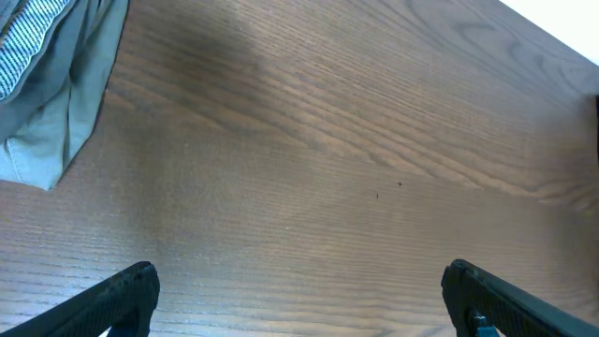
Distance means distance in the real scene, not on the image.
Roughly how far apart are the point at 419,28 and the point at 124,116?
15.36 inches

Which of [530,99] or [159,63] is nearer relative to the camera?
[159,63]

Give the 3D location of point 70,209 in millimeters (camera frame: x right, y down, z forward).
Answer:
(-169, 30, 220)

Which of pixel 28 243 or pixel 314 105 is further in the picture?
pixel 314 105

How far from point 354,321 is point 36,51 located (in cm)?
33.3

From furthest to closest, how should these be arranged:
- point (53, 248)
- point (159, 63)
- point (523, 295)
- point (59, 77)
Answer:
point (159, 63), point (53, 248), point (59, 77), point (523, 295)

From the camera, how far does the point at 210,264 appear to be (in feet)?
0.85

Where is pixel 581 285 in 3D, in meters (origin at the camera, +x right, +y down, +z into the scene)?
(0.482, 0.200, 0.519)

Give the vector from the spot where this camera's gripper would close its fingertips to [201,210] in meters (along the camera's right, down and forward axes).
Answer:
(-0.085, 0.002, 0.166)

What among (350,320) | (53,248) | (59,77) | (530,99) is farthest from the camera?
(530,99)

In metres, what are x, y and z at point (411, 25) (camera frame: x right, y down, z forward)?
(0.151, -0.198, 0.418)

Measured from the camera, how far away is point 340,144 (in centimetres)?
33.6

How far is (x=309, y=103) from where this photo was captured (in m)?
0.33

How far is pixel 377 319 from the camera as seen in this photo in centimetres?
32.5

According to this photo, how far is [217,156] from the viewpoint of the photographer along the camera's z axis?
27.4 centimetres

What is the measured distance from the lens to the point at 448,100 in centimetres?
43.0

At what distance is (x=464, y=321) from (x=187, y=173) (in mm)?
231

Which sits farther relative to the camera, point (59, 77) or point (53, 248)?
point (53, 248)

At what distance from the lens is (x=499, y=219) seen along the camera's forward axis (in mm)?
443

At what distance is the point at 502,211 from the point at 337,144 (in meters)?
0.30

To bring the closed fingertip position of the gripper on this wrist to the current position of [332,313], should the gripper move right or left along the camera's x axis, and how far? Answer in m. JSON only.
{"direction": "right", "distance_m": 0.032}

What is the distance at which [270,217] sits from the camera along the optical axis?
0.29m

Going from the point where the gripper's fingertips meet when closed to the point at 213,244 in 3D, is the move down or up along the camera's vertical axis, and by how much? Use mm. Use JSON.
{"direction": "down", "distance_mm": 32}

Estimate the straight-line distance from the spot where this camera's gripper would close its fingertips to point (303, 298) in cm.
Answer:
21.6

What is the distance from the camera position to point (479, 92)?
46.6cm

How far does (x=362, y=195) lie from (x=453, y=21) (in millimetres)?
327

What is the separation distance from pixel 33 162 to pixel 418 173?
1.220ft
